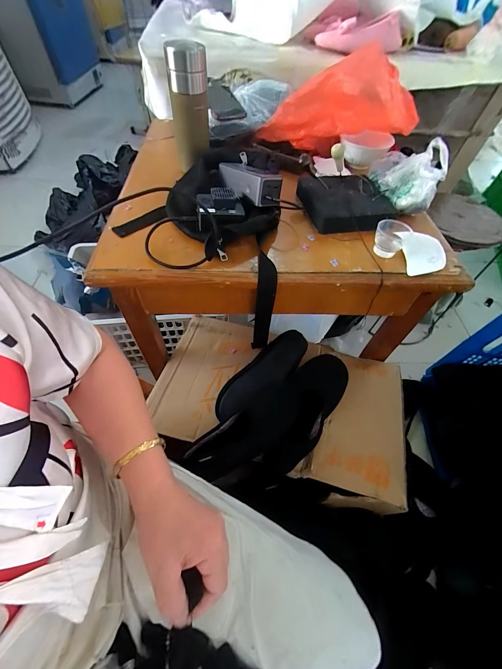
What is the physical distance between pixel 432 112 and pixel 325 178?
60.3cm

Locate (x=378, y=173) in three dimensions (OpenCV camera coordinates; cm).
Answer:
(25.7, -32.3, 54.9)

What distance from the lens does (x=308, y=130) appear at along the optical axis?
2.021 ft

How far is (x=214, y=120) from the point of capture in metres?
0.611

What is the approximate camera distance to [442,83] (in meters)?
0.762

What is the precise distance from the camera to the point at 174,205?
0.500 meters

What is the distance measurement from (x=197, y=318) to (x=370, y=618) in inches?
24.51

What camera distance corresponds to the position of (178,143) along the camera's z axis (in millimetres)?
610

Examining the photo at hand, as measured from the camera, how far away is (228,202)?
18.19 inches

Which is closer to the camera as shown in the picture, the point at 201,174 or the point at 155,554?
the point at 155,554

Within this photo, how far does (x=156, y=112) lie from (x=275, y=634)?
1084 mm

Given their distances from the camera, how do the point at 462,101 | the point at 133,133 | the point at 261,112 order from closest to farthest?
the point at 261,112, the point at 462,101, the point at 133,133

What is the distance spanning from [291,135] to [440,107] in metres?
0.555

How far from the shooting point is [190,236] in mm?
457

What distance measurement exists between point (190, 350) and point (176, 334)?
0.614ft

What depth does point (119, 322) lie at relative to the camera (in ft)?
2.405

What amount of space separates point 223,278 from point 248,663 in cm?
46.6

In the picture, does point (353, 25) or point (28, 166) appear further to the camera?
point (28, 166)

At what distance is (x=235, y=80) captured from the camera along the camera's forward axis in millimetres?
686

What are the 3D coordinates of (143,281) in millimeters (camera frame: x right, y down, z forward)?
(-165, -81, 419)

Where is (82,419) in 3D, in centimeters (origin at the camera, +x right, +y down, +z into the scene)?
(-18.3, 9.2, 29.7)

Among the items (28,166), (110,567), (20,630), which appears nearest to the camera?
(20,630)

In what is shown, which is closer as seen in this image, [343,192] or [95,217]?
[343,192]
